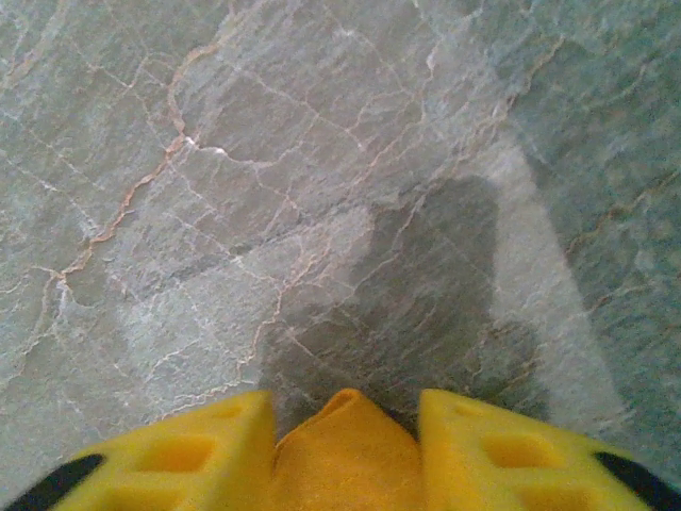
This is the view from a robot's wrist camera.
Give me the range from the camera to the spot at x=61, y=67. Approximately 0.106 metres
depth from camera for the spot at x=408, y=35 Approximately 0.090 metres
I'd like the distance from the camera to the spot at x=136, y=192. Approximately 0.104 metres
